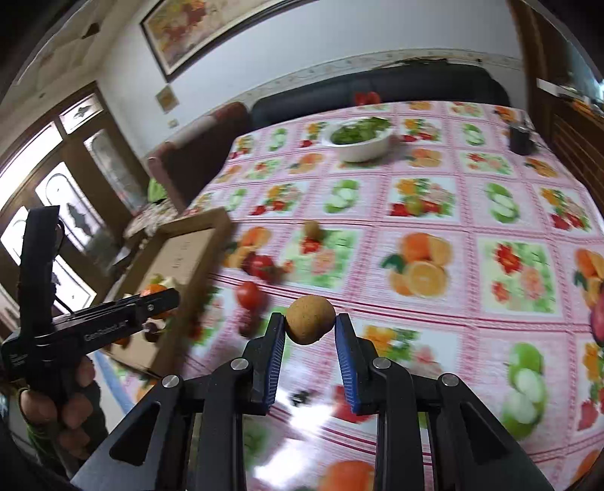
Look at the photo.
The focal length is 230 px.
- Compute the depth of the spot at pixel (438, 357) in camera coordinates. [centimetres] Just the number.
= 15.9
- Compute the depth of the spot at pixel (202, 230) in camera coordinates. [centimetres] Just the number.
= 43.1
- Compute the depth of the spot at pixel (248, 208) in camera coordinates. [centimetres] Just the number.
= 42.9
